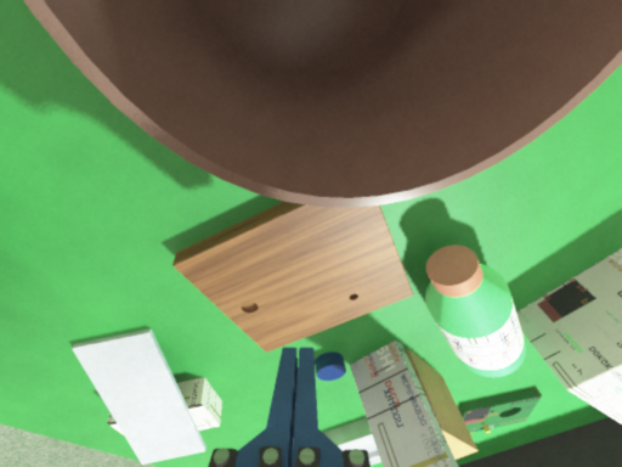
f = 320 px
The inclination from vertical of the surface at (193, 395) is 0°.
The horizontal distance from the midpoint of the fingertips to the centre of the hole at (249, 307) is 4.5 centimetres.
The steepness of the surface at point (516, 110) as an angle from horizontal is 90°.
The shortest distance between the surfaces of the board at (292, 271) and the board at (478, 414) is 25.5 centimetres.
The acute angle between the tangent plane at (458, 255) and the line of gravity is 0°.
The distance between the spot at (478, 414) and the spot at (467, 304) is 29.0 centimetres.
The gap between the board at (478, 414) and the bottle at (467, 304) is 17.5 centimetres.
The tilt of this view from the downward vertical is 38°.
